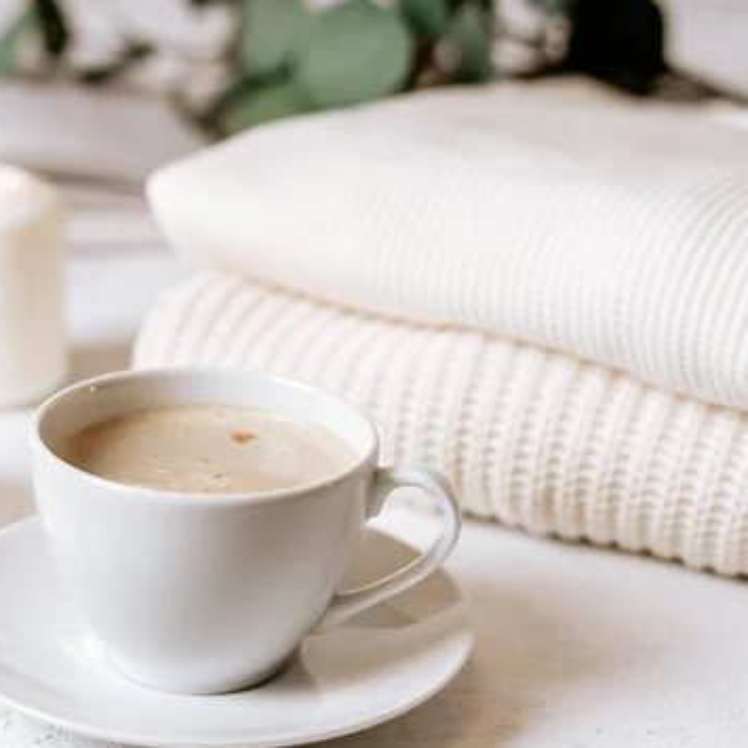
How far from the white coffee cup near (218, 546) is the cup handle near (416, 565)? Answer: about 0.071 meters
Along its longest axis, how long is the cup handle? Answer: about 0.057 meters
I'm about to grab the cup handle. How wide is it? Answer: about 0.024 meters
